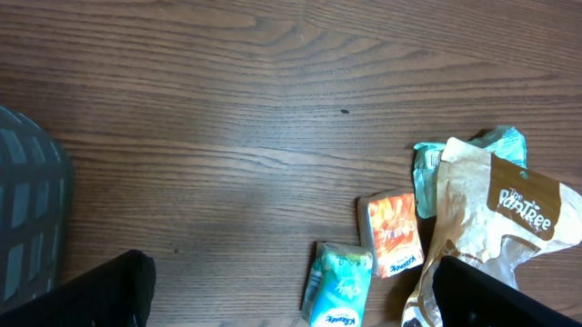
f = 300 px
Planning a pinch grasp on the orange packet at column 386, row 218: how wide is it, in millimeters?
54 millimeters
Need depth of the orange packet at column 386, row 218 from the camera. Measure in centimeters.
28 centimeters
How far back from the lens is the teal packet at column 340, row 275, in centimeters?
26 centimeters
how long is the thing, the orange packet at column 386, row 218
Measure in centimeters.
8 centimeters
